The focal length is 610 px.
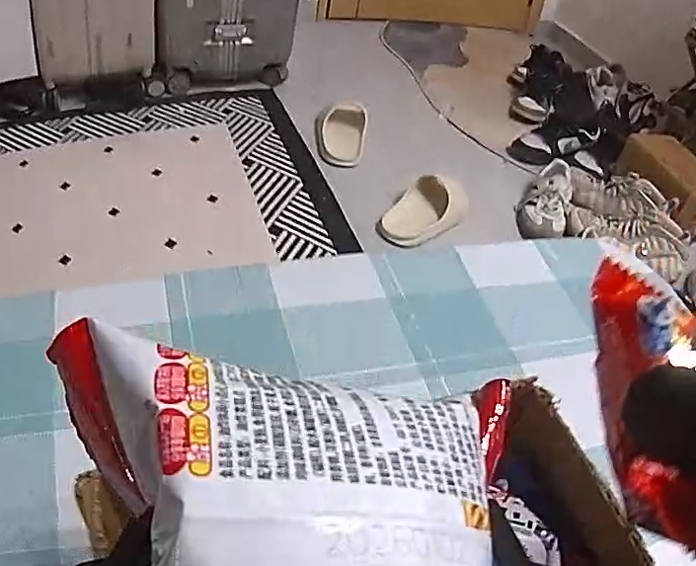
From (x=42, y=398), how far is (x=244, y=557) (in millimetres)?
314

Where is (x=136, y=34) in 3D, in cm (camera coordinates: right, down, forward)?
(-51.1, -63.4, 136.8)

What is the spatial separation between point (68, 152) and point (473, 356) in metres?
1.16

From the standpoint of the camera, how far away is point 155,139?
4.367ft

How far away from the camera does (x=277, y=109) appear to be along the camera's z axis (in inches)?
59.22

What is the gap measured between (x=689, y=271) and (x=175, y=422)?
4.922 feet

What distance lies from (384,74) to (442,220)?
0.76m

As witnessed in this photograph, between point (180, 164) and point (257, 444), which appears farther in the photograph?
point (180, 164)

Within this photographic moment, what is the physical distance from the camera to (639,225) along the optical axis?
1.32 meters

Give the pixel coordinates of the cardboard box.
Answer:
(617,529)

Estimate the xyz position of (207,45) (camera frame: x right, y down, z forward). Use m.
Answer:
(-0.346, -0.612, 1.446)

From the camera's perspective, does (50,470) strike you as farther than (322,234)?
No

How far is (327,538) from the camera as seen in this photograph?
0.08m

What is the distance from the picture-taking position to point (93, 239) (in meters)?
1.07

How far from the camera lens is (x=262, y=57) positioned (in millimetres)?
1529

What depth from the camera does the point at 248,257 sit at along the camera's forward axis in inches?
42.39

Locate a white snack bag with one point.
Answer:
(318, 514)

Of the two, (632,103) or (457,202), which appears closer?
(457,202)

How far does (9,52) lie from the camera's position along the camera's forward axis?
4.167 feet
